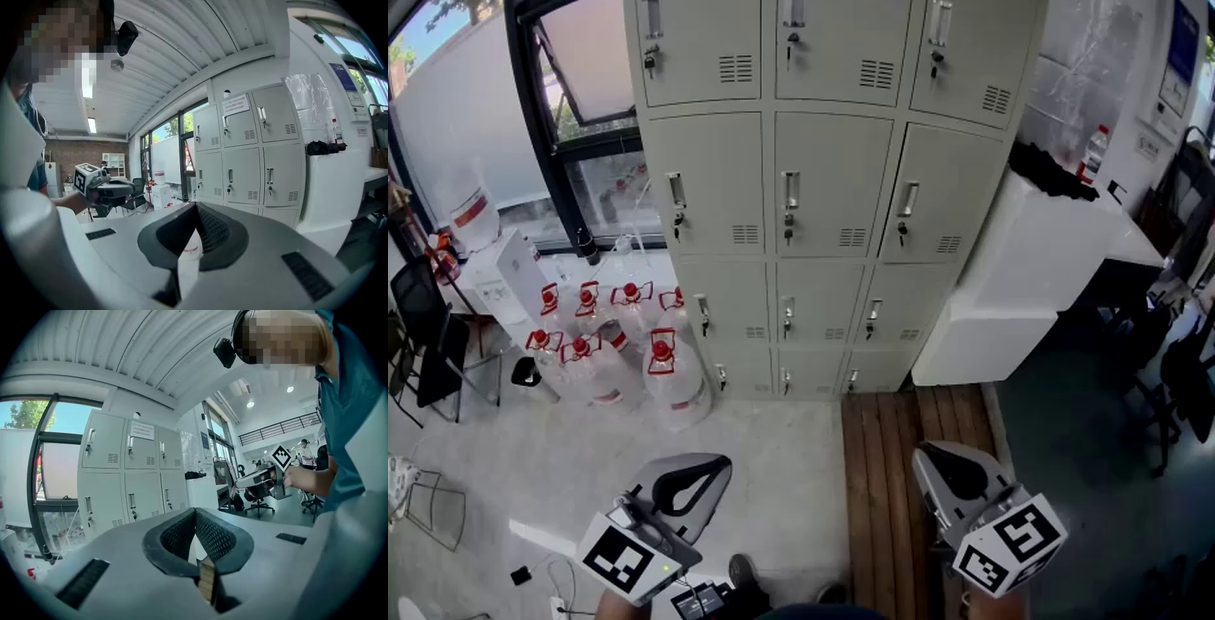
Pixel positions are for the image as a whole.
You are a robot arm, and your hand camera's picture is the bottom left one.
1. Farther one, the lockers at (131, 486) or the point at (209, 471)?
point at (209, 471)
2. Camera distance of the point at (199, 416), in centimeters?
257.3
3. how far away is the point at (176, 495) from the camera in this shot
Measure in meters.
0.865
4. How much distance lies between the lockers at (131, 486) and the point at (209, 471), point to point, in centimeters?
188.0
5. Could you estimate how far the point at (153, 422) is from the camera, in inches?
54.3
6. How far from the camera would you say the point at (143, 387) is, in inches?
46.3
